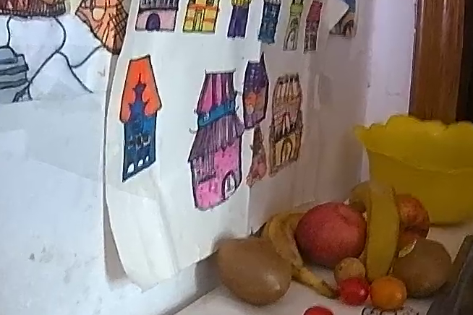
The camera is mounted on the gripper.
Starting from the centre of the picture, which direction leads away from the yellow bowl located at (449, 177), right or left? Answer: left
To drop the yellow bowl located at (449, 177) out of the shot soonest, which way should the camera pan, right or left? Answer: left
